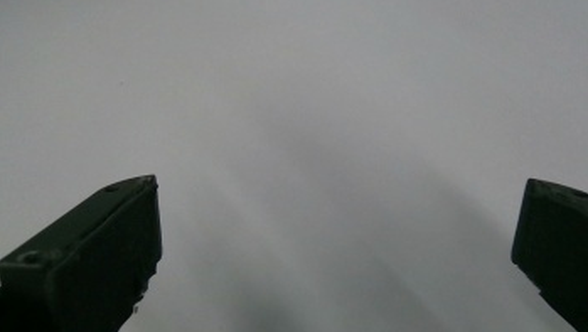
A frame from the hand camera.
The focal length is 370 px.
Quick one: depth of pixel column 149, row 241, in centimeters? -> About 8.3 centimeters
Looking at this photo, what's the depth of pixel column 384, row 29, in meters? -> About 0.197 meters
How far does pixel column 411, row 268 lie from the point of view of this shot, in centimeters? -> About 13.0 centimeters
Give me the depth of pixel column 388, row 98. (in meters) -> About 0.171 meters
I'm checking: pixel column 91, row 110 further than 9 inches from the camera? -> No
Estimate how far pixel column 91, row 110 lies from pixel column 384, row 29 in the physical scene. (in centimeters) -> About 15.4 centimeters
